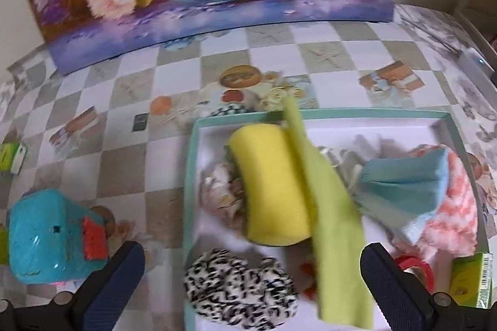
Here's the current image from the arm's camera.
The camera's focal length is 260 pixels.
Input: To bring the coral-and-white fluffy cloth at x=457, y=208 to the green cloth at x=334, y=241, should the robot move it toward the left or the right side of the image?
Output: left
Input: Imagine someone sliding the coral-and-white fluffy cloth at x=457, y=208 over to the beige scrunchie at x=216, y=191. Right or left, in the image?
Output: left
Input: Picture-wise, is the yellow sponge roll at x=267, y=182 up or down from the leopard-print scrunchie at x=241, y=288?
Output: up
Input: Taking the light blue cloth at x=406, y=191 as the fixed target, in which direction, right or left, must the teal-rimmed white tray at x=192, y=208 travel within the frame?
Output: right
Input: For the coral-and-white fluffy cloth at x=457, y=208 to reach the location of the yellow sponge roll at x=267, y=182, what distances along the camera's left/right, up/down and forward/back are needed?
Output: 15.4 centimetres left / 2.2 centimetres up / 2.9 centimetres forward
